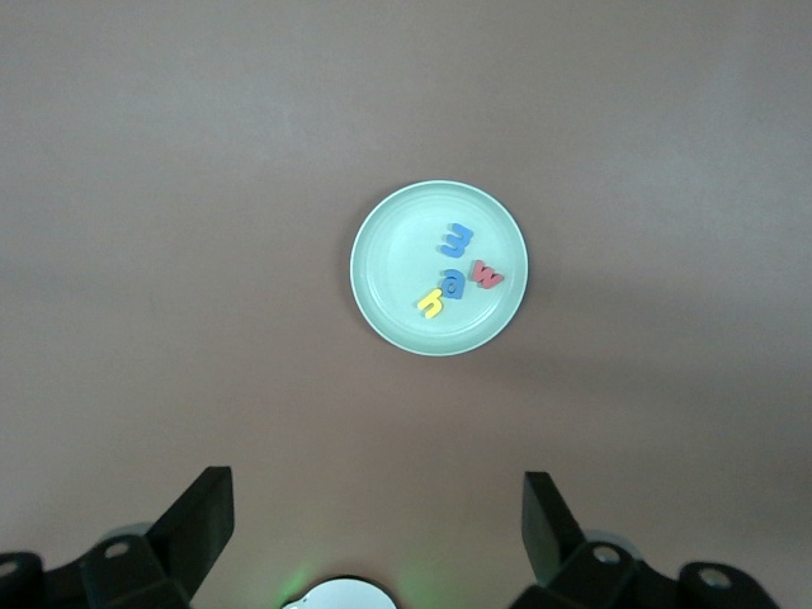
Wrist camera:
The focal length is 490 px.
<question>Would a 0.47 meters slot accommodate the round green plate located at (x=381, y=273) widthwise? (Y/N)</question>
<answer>Y</answer>
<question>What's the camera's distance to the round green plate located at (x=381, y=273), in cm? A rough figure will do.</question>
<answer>approximately 57 centimeters</answer>
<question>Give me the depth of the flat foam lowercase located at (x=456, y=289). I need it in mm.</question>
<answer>approximately 574 millimeters</answer>
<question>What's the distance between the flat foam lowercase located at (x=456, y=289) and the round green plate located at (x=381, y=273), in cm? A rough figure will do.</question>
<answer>approximately 9 centimeters</answer>
